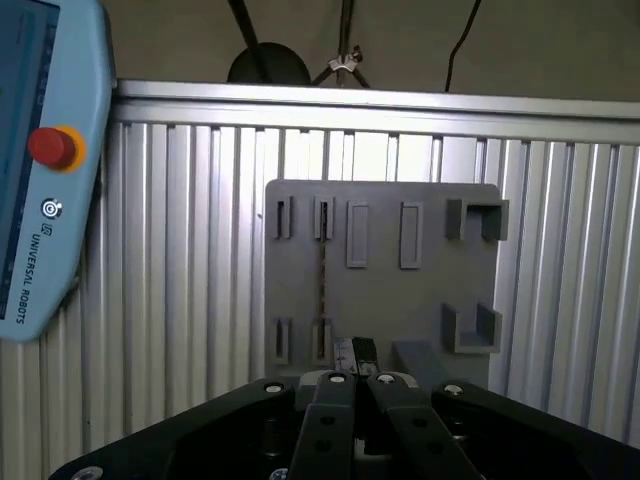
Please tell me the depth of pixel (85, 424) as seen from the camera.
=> about 377 millimeters
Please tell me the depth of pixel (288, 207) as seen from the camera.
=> about 326 millimeters
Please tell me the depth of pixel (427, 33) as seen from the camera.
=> about 1101 millimeters
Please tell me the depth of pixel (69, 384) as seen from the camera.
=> about 370 millimeters
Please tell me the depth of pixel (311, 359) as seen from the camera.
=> about 359 millimeters
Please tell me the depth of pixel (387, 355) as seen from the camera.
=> about 360 millimeters
